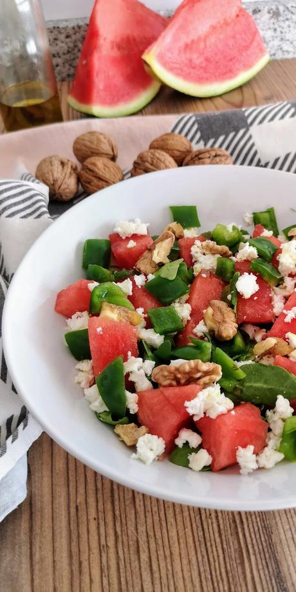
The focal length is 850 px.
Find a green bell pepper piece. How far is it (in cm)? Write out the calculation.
Position in the image: (113, 387)
Edges: (111, 361), (115, 415)
Apparent span = √((115 - 111)² + (415 - 361)²) = 54 px
Real span ≈ 2.6 cm
Distance = focal length · real span / apparent span = 850 · 2.6 / 54 = 40.9 cm
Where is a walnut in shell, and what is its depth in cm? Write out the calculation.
Position in the image: (208, 157)
Edges: (185, 159), (230, 156)
Apparent span = √((230 - 185)² + (159 - 156)²) = 45 px
Real span ≈ 3.1 cm
Distance = focal length · real span / apparent span = 850 · 3.1 / 45 = 58.6 cm
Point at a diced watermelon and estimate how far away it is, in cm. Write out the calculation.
Position in the image: (200, 301)
Edges: (180, 345), (212, 275)
Apparent span = √((212 - 180)² + (345 - 275)²) = 77 px
Real span ≈ 4.3 cm
Distance = focal length · real span / apparent span = 850 · 4.3 / 77 = 47.5 cm
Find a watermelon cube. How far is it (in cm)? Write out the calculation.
Position in the image: (232, 434)
Edges: (206, 449), (261, 417)
Apparent span = √((261 - 206)² + (449 - 417)²) = 64 px
Real span ≈ 3.0 cm
Distance = focal length · real span / apparent span = 850 · 3.0 / 64 = 39.8 cm
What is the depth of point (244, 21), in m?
0.735
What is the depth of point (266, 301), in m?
0.462
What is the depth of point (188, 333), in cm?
45.5
